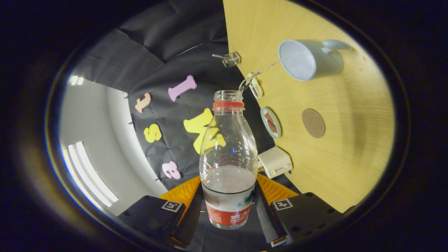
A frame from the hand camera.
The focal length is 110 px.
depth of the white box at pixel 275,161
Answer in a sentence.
The white box at pixel 275,161 is at a depth of 20.3 in.

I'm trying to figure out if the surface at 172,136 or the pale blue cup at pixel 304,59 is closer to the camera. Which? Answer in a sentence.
Weighing the surface at 172,136 against the pale blue cup at pixel 304,59 for camera distance, the nearer is the pale blue cup at pixel 304,59.

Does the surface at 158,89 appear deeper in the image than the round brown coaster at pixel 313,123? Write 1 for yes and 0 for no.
1

